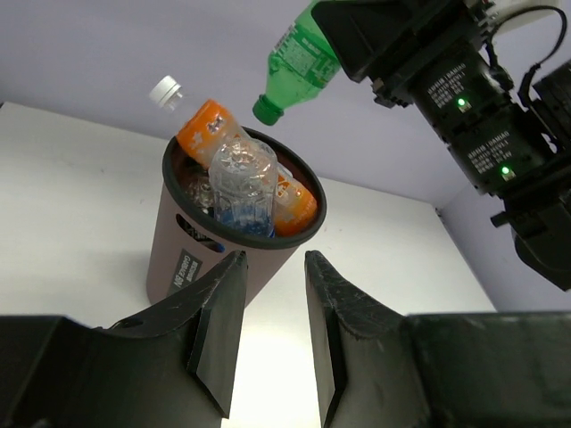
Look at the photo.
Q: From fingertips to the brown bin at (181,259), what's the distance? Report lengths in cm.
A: Approximately 26.0 cm.
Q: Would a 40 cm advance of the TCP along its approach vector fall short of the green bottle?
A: nope
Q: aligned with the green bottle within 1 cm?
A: nope
